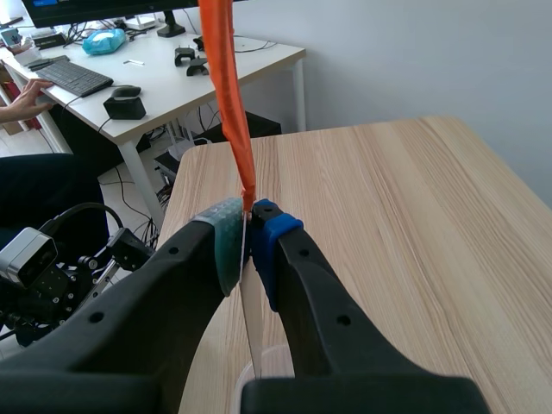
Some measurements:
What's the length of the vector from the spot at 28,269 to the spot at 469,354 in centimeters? 45.0
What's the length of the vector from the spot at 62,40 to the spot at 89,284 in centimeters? 182.3
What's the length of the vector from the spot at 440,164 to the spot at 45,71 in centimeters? 148.1
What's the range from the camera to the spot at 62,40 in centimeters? 167.0
